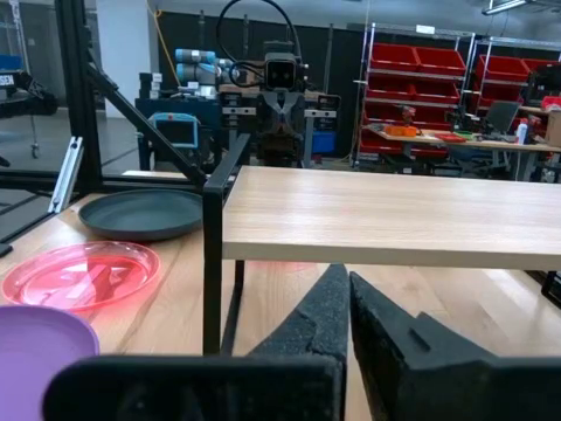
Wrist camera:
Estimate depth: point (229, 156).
309 millimetres

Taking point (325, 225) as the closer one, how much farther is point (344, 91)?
4010 millimetres

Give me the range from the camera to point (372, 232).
254 millimetres

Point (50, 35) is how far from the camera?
4147 millimetres

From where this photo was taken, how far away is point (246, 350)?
350 millimetres

